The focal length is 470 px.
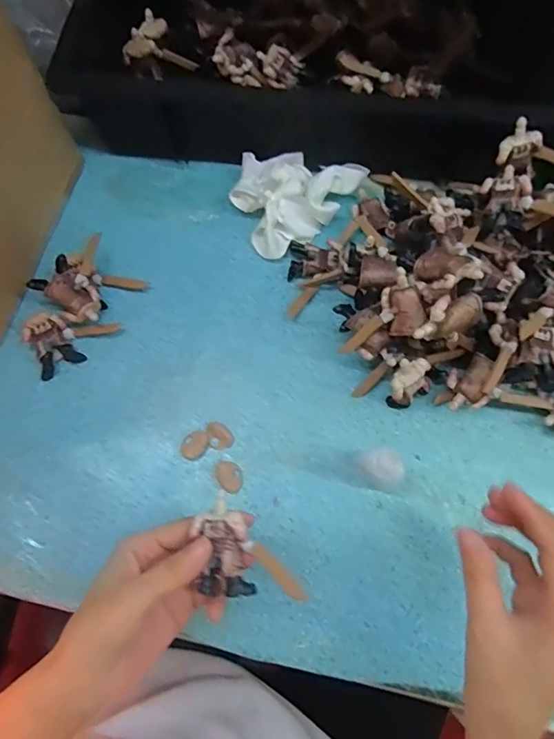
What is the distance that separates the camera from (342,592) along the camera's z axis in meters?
0.357

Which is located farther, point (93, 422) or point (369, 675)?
point (93, 422)

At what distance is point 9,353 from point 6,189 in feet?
0.445

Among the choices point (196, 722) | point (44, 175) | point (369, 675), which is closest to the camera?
point (369, 675)

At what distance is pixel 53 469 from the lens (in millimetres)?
380

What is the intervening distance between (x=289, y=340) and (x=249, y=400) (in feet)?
0.208

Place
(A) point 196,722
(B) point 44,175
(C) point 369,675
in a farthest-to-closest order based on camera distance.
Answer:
1. (B) point 44,175
2. (A) point 196,722
3. (C) point 369,675

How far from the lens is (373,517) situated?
0.372 m

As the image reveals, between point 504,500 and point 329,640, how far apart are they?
17.1 centimetres

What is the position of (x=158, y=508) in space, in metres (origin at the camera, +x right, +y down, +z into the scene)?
(-0.094, 0.109, 0.373)

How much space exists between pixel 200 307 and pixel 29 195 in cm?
17.2

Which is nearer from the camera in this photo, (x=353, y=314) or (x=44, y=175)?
(x=353, y=314)

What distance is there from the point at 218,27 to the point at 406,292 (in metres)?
0.346

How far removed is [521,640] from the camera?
0.238m

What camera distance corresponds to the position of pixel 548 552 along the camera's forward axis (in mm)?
250

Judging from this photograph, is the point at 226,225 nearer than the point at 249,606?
No

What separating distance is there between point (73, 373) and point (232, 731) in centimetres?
32.1

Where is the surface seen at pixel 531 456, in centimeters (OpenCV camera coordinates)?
(20.7, 7.0, 38.6)

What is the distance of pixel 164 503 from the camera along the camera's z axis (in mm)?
374

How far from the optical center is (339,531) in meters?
0.369

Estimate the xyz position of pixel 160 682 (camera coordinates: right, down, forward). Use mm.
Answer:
(-101, 272, 411)

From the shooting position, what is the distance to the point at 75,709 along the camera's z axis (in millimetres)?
260

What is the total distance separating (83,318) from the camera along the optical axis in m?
0.403
